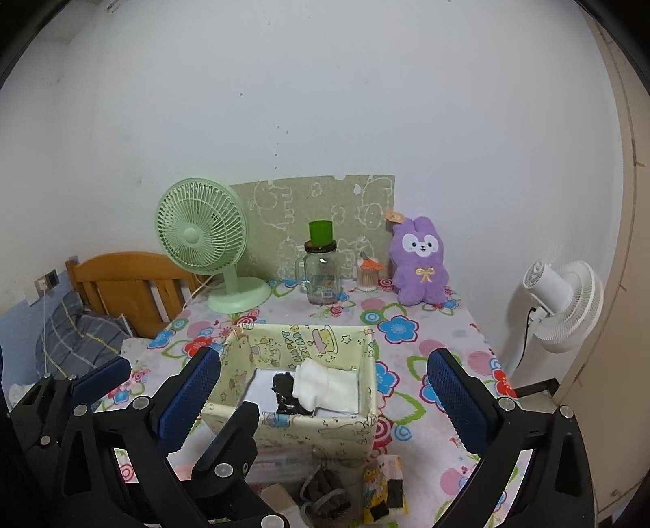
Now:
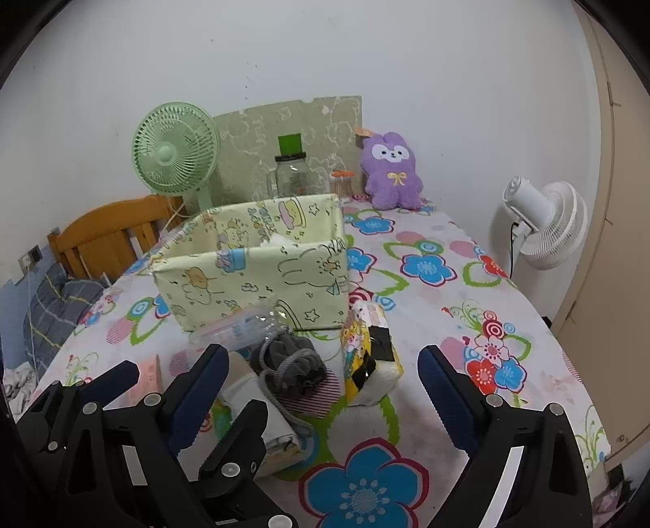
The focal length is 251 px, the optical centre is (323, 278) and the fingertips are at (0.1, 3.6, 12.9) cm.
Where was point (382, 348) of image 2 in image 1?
[395, 497]
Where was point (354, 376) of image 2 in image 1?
[371, 509]
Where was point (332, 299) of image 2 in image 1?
[360, 446]
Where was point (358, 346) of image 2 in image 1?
[378, 490]
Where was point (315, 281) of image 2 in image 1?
[348, 438]
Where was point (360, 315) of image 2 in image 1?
[382, 468]
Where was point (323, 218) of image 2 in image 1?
[354, 346]
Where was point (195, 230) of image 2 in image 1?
[229, 351]
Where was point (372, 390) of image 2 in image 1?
[383, 521]
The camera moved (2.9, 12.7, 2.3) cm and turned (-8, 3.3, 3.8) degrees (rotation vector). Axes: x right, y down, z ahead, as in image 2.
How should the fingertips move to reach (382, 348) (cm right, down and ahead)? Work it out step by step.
Match in image 1: (395, 497)
Lens distortion: too large to triangulate
Depth ≈ 16.6 cm
Right of the camera ≈ 4.1 cm
Down from the camera ≈ 4.9 cm
Offset = (right, down, depth) − fingertips = (4.1, 4.9, 16.6) − (0.1, 3.6, 12.9) = (4.0, 1.3, 3.7) cm
Between the fingers? no
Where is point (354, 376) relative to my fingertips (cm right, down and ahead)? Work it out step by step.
Match in image 1: (371, 509)
Lens distortion: too large to triangulate
Depth ≈ 17.3 cm
Right of the camera ≈ 2.3 cm
Down from the camera ≈ 7.2 cm
Offset = (right, down, depth) − fingertips = (2.3, 7.2, 17.3) − (0.1, 3.6, 12.9) = (2.2, 3.6, 4.4) cm
Between the fingers? no
